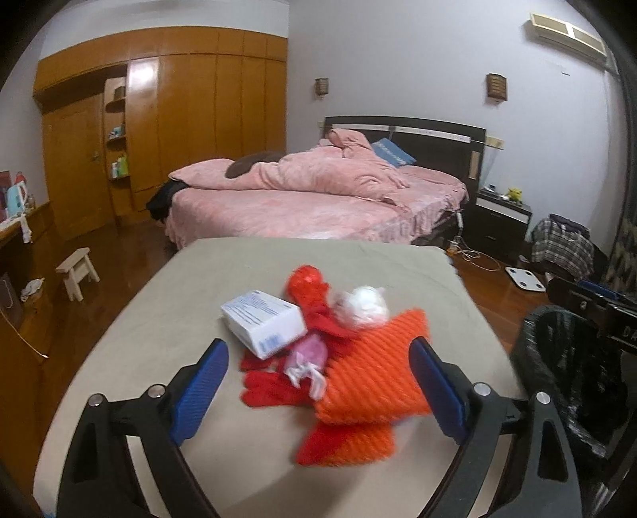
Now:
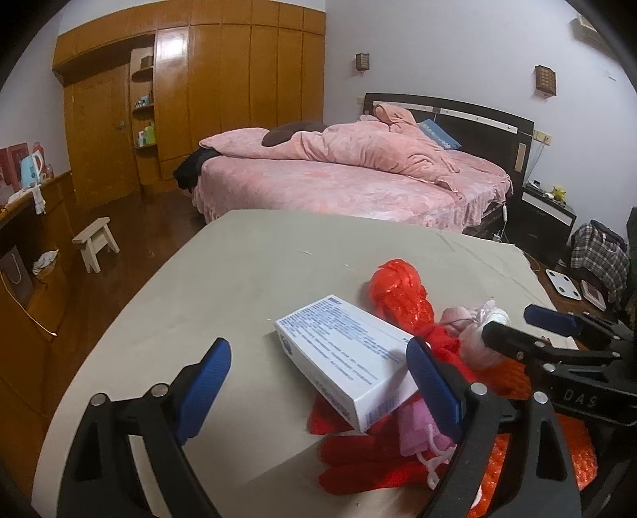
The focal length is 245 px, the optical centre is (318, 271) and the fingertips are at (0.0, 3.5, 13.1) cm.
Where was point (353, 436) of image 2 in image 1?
[265, 372]
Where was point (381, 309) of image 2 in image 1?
[290, 297]
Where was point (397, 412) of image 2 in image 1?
[288, 353]
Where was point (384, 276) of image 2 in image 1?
[293, 277]
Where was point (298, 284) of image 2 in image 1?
[241, 287]
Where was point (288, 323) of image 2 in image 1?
[226, 305]
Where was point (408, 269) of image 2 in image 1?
[311, 270]
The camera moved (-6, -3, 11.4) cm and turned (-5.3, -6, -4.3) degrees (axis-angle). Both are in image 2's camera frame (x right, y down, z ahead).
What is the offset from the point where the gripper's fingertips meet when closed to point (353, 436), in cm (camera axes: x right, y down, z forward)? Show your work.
Match in image 1: (265, 372)
Lens distortion: too large to triangulate
Depth by eye ~ 13.0 cm
Right of the camera ~ 2.2 cm
Down from the camera ~ 10.6 cm
Offset = (right, down, depth) - fingertips = (2.2, 10.6, 13.0) - (0.0, 3.5, 13.1) = (2.2, 7.1, -0.1) cm
Between the fingers? no
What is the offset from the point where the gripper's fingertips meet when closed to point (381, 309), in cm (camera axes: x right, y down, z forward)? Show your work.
Match in image 1: (290, 297)
Lens distortion: small
With the camera's turn undone = (290, 297) rotated by (5.3, 6, 4.3) degrees = (315, 273)
Disparity in x = 315 - 381 = -66 px
Pixels from centre = 315 - 318 = -3 px
Depth = (focal length * move right - pixels from centre * move ahead) / disparity = (245 * (-6) - (-3) * 11.4) / (-66) = (-1470 - (-34.2)) / (-66) = -1435.8 / (-66) = 21.8 cm
Right of the camera ~ 5.7 cm
Down from the camera ~ 3.5 cm
Offset = (right, down, depth) - fingertips = (5.7, 3.5, 21.8) - (0.0, 3.5, 13.1) = (5.7, 0.0, 8.7) cm
Between the fingers? no
